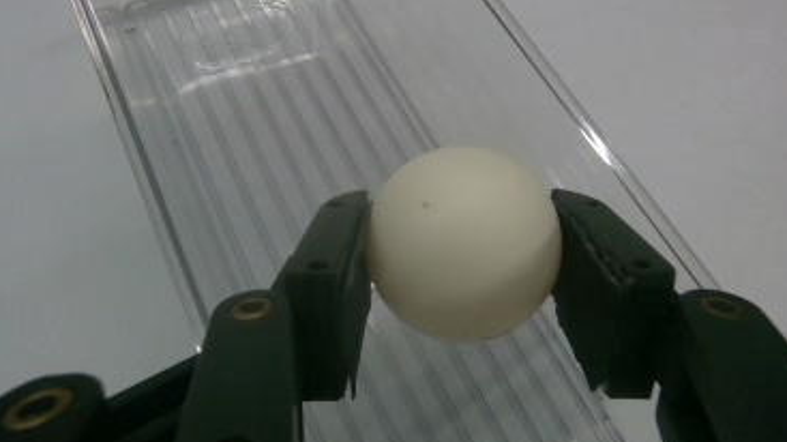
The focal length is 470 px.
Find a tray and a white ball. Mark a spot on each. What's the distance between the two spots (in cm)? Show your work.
Tray: at (305, 61), depth ~ 20.1 cm
White ball: at (462, 239), depth ~ 8.1 cm
Difference in the image plane ~ 8.7 cm
Depth difference = 20.1 - 8.1 = 12.0 cm
Total distance = sqrt(difference in the image plane**2 + depth difference**2) = sqrt(8.7**2 + 12.0**2) = 14.8 cm
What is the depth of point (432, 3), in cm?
22.9
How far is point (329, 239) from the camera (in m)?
0.084
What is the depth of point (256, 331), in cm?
6.4
